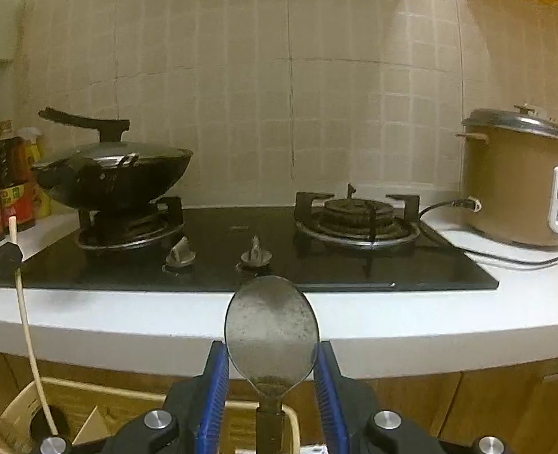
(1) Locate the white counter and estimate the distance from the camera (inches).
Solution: (389, 321), 12.6 inches
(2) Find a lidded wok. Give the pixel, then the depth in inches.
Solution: (115, 173), 18.3 inches
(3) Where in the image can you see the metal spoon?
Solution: (273, 327)
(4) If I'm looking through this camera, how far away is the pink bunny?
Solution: Not in the image
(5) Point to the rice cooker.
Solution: (520, 179)
